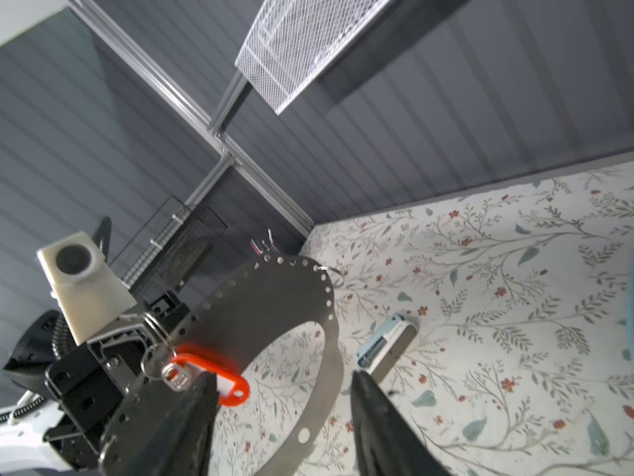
Input: In this photo, does the red key near (235, 387) lie less than 30cm from the point the shot was taken from?
Output: Yes
Input: If I'm looking through this camera, how far away is the spot at (142, 275)?
Output: 67.6cm.
Input: What is the range offset of the spot at (229, 118) behind the stapler near (387, 342)?
Output: 33.6cm, approximately.
